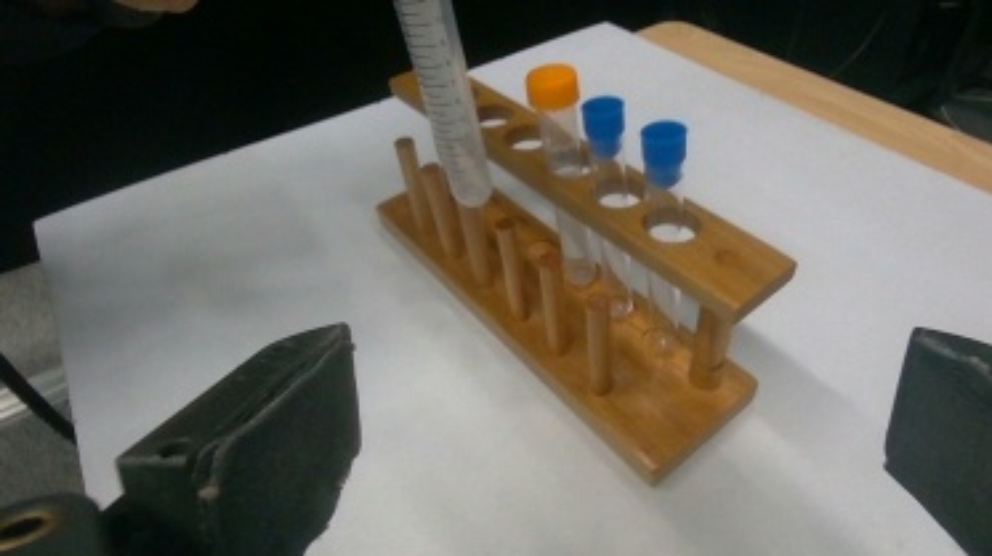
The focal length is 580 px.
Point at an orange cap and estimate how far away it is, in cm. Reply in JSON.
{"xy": [549, 81], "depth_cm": 22.4}
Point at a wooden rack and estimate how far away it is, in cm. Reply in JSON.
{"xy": [652, 400], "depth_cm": 25.3}
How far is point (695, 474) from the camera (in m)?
0.245
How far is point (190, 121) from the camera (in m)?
0.951
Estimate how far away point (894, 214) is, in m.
0.355
